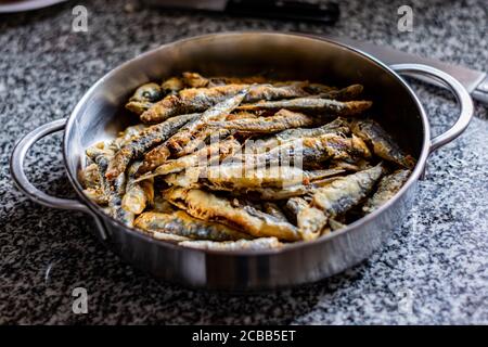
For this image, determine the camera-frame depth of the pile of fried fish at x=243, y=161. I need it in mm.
659 mm
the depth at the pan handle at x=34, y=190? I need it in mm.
626 mm
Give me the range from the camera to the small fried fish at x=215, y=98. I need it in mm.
729 mm
